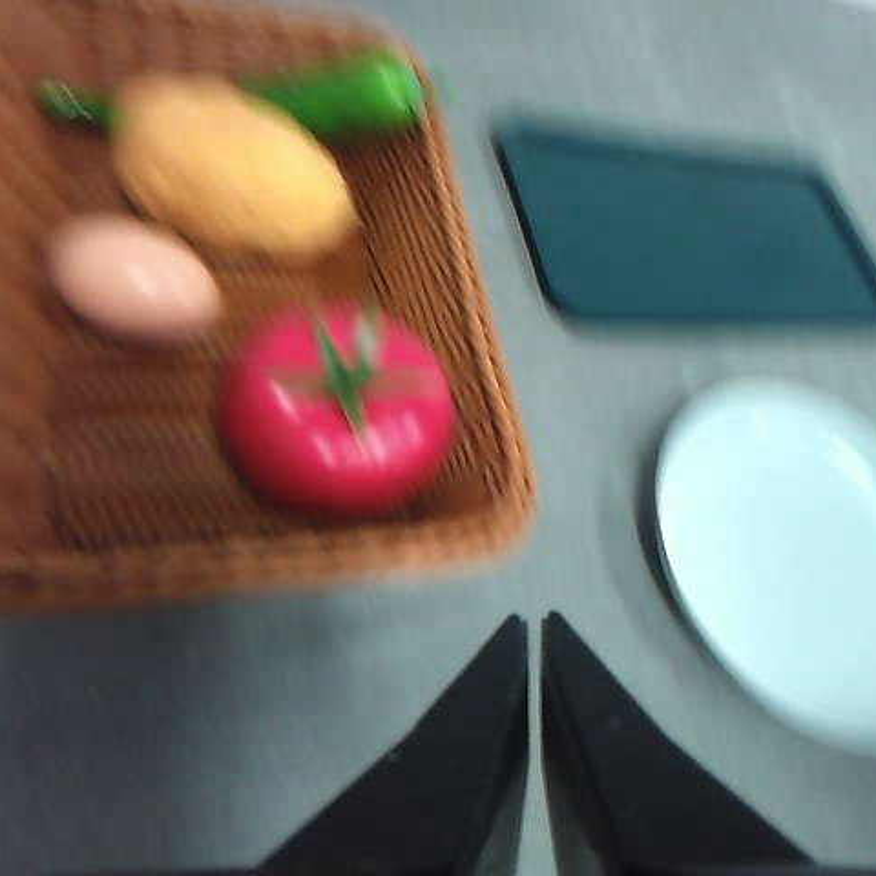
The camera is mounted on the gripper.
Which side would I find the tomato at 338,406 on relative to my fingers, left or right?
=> left
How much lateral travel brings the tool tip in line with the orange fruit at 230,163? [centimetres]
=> left by 12cm
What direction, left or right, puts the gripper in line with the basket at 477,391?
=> left
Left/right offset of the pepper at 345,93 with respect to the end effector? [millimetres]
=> left by 87mm
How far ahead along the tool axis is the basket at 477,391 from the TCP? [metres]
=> around 0.21m
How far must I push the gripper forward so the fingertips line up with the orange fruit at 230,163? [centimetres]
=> around 24cm
